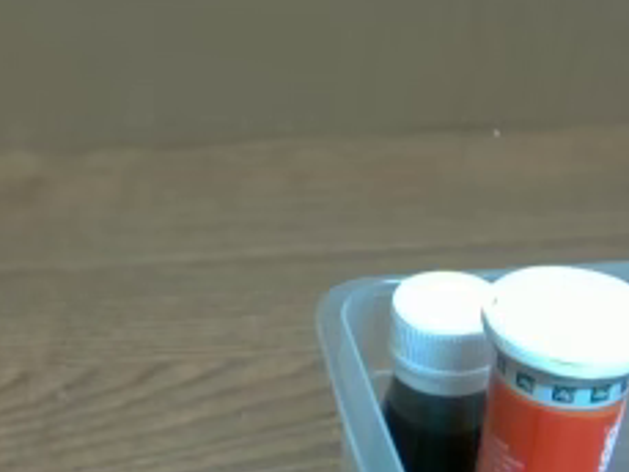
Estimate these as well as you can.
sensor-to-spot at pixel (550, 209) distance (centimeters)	54.7
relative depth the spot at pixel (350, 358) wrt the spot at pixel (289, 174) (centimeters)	-33.5
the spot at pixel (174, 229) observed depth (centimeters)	50.6
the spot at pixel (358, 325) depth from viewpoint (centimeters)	26.6
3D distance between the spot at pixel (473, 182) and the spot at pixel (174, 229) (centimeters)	19.1
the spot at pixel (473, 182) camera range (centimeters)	57.6
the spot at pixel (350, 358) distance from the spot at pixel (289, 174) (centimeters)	34.4
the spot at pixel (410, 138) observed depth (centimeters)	63.4
